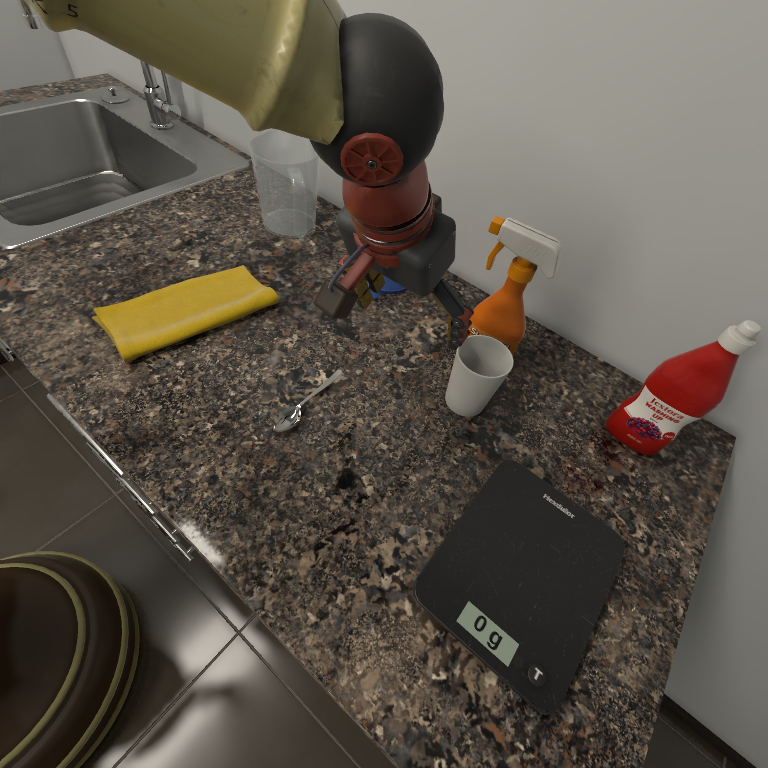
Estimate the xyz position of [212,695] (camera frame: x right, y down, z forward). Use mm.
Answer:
(-441, 800, 1092)

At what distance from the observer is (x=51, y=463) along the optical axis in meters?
1.41

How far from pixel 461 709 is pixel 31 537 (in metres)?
1.43

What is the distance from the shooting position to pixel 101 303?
65.3cm

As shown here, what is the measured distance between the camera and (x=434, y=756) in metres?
0.37

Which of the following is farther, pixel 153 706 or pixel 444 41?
pixel 153 706

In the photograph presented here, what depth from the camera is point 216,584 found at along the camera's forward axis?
4.100 ft

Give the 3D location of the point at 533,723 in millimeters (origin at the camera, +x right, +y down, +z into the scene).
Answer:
(140, 317, 397)

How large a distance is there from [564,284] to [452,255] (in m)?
0.40

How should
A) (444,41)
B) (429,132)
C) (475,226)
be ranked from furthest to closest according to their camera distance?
(475,226) > (444,41) > (429,132)

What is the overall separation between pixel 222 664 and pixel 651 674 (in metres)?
1.09

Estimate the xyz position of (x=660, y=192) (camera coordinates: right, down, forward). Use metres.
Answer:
(0.348, -0.241, 0.535)

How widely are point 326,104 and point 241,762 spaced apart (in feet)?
4.47

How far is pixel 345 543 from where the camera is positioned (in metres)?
0.48

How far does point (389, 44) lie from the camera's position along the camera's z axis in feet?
0.68

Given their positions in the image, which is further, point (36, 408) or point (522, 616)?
point (36, 408)

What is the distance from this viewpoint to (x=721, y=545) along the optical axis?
2.553ft

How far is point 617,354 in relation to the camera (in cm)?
69.5

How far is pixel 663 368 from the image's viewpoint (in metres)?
0.52

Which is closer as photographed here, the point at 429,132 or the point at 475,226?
the point at 429,132

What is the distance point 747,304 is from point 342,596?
0.61 m

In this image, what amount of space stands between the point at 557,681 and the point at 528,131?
663mm

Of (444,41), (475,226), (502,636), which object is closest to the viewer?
(502,636)
